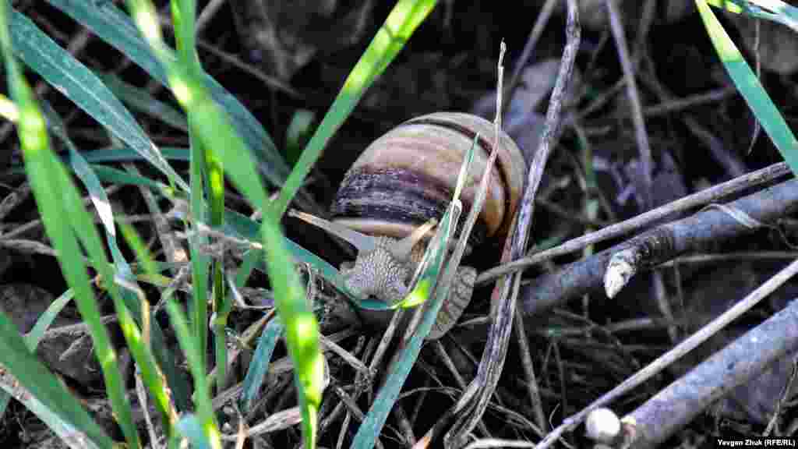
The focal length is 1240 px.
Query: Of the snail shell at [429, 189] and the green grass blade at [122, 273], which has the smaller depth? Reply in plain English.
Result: It looks like the green grass blade is nearer.
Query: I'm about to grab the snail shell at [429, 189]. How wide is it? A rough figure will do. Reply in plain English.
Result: 4 cm wide.
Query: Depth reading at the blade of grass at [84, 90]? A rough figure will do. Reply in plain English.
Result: The depth is 22 cm.
